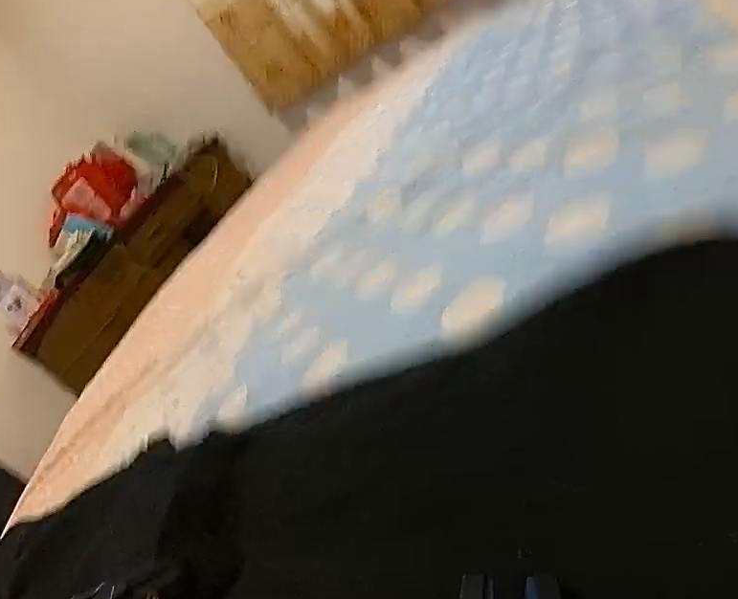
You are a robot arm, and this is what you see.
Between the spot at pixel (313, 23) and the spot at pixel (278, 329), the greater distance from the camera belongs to the spot at pixel (313, 23).
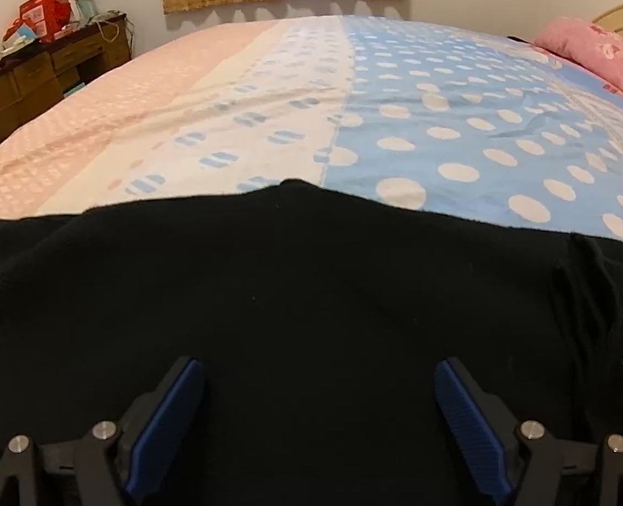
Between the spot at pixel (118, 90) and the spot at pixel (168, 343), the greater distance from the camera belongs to the spot at pixel (118, 90).
